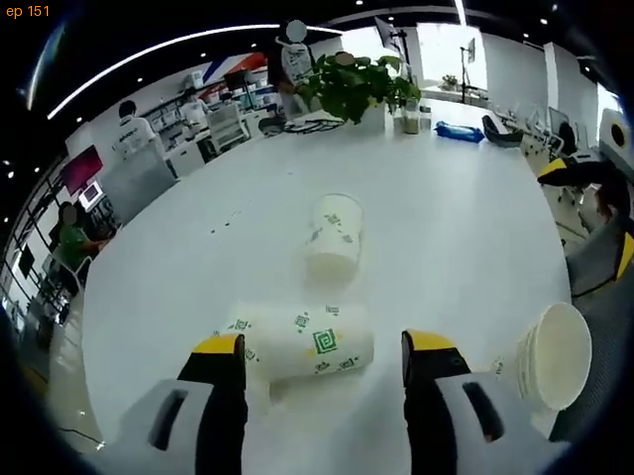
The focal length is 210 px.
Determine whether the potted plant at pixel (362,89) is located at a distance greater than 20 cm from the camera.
yes
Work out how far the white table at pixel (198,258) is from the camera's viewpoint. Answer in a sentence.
That's 32.4 cm.
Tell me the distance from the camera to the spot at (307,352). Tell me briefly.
Roughly 13.4 cm.
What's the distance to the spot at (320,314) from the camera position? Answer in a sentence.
It's 15.2 cm away.
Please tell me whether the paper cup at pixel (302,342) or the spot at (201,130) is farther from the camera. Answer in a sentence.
I think the spot at (201,130).
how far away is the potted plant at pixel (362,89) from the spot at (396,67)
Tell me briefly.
Estimated: 17.0 cm.
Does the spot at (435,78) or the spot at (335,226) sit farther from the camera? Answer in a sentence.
That's the spot at (435,78).
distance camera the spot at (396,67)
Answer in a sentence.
I'd estimate 47.4 cm.
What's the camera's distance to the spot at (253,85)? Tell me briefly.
Close to 403.2 cm.
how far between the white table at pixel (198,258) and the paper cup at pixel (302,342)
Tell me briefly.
Straight line: 28.1 cm.
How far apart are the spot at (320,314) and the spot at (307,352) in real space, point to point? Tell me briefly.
Estimated: 3.1 cm.
